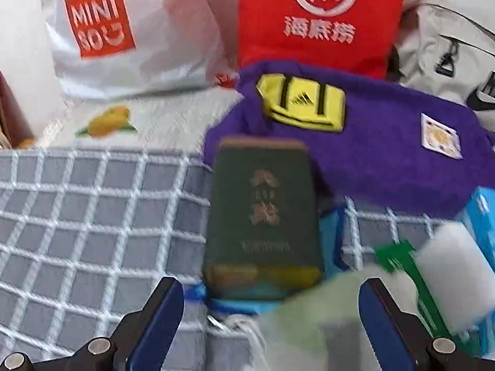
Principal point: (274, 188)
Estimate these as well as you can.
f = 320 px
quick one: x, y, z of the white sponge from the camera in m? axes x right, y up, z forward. (0.146, -0.052, 0.207)
